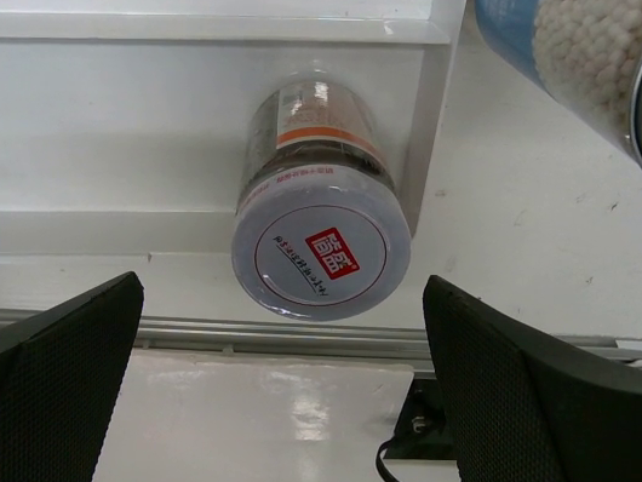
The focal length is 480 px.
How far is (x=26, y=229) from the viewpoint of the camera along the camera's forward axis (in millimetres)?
241

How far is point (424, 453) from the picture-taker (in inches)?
16.30

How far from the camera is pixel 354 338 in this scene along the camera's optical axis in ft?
1.08

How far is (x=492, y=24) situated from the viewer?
15.9cm

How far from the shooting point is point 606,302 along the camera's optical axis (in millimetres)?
316

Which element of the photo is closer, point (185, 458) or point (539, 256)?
point (539, 256)

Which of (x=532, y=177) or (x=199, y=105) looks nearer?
(x=199, y=105)

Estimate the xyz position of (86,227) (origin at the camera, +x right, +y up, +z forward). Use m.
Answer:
(-0.124, 0.007, 0.245)

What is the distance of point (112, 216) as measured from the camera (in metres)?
0.25

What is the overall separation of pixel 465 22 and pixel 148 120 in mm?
152

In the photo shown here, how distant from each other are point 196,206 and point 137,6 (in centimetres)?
10.1

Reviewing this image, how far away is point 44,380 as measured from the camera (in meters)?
0.09

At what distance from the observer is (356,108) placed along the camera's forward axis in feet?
0.67

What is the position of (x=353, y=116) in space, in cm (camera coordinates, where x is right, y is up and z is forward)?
(1.3, 5.0, 19.1)

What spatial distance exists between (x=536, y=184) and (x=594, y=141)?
34 millimetres

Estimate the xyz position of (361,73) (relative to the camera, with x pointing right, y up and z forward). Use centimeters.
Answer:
(1.8, 7.7, 21.7)

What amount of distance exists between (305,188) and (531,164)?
160 mm

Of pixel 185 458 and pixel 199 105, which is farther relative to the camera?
pixel 185 458

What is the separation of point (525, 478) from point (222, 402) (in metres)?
0.30

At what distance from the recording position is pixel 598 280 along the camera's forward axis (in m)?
0.30

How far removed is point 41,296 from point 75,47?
0.543 ft

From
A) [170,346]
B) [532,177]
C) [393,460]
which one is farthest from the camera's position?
[393,460]

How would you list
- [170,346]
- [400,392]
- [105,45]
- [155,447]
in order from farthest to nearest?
1. [155,447]
2. [400,392]
3. [170,346]
4. [105,45]
